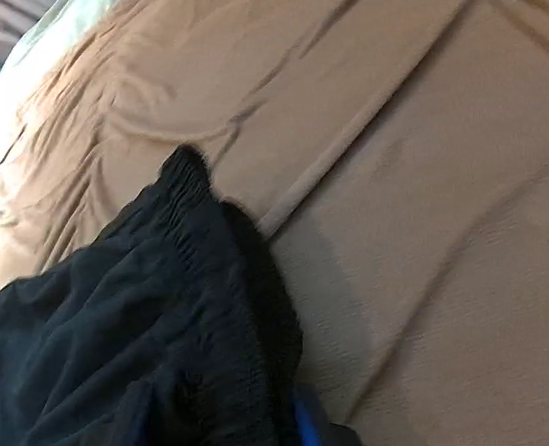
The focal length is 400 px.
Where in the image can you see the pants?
(128, 320)

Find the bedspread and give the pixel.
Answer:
(486, 241)

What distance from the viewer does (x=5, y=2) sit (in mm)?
1232

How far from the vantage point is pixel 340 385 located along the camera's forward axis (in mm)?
169

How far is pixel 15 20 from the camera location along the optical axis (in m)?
1.303

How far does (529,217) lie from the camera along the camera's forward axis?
163mm

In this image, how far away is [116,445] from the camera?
0.077 meters

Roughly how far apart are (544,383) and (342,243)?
122 mm

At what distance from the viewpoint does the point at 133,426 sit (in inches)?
3.43

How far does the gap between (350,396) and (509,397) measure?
6.9cm

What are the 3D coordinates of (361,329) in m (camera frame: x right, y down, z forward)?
(0.040, 0.047, 0.179)

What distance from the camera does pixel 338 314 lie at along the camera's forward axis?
0.189 m

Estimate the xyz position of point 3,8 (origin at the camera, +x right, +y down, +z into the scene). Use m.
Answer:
(-1.036, -0.940, 1.239)

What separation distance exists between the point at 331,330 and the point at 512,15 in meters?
0.246

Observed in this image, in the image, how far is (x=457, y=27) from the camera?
24.7cm
